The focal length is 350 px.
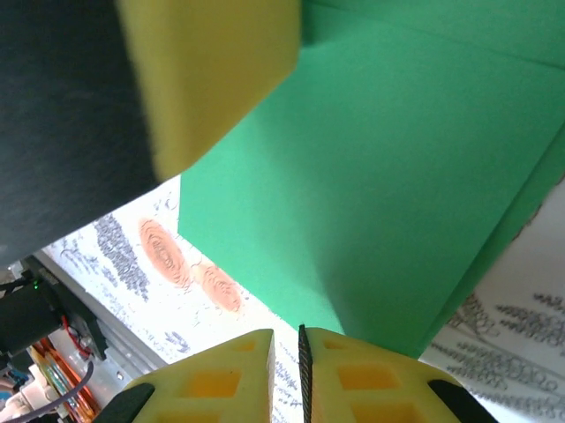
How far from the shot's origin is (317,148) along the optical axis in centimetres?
8.1

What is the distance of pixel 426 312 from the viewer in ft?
0.260

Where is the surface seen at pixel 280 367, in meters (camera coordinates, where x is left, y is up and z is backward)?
(0.002, -0.065, -0.141)

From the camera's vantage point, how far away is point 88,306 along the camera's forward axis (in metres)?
0.338

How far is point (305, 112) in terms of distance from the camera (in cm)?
7.9

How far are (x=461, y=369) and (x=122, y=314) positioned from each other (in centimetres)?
25.4

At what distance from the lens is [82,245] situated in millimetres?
255

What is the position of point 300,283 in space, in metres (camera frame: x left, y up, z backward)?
(-0.005, -0.022, -0.104)

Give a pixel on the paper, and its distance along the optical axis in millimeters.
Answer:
(388, 175), 72 millimeters

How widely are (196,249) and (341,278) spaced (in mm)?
73

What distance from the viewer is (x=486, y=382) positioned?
8.0cm

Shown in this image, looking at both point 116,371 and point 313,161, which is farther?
point 116,371

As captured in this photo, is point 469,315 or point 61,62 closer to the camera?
point 61,62

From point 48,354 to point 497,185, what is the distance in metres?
0.918

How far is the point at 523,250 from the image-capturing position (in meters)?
0.063

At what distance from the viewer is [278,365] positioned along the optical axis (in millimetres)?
141
